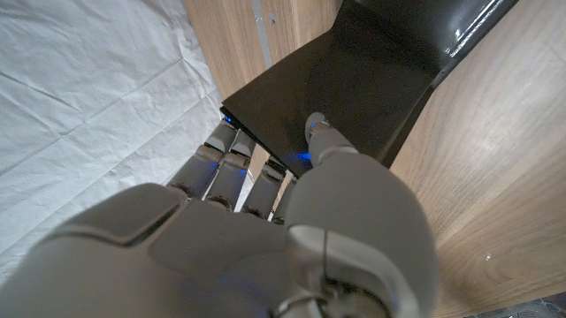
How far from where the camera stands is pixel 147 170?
1.774 ft

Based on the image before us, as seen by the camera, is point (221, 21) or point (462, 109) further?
point (221, 21)

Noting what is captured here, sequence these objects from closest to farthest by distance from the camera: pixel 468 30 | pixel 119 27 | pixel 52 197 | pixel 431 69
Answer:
pixel 468 30 → pixel 431 69 → pixel 119 27 → pixel 52 197

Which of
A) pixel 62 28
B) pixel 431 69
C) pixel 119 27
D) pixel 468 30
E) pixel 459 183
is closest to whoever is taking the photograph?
pixel 468 30

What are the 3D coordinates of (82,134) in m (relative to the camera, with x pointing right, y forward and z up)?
(-0.413, 0.412, 0.056)

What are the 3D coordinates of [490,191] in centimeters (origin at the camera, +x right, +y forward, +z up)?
(24.3, 22.5, -2.9)

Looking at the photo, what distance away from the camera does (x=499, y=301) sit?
0.312 meters

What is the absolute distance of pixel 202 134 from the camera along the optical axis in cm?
62.4

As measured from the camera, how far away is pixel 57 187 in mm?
418

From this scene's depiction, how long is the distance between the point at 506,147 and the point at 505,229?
11.2 centimetres

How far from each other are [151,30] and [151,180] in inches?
13.86

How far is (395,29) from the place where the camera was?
0.617 ft

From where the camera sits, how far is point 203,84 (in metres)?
0.560

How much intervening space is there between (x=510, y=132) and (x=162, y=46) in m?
0.592

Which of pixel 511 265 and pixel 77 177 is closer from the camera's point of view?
pixel 511 265

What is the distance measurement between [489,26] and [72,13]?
56.2 cm

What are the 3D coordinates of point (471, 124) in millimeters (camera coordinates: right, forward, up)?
(197, 201, 37)

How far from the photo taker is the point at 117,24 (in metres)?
0.378

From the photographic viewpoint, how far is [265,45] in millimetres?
341

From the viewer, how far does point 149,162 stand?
1.767 ft

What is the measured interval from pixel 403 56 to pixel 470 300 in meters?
0.434

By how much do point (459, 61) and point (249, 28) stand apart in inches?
11.95

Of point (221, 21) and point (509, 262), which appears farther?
point (221, 21)
